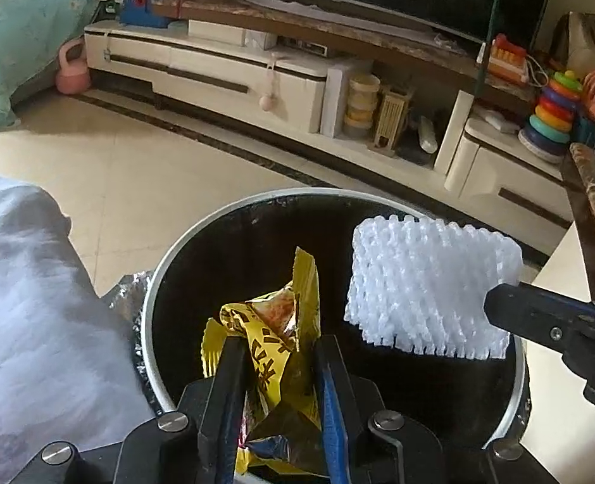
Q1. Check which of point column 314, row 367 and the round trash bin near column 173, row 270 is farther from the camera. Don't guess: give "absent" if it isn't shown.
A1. The round trash bin near column 173, row 270.

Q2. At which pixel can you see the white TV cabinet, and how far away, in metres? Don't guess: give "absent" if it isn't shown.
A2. column 243, row 74, 1.23 m

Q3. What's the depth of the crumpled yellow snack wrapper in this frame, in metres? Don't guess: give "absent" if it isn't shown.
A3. 0.11 m.

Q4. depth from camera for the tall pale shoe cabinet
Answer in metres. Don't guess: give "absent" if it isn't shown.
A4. absent

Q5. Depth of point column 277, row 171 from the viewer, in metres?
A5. 1.28 m.

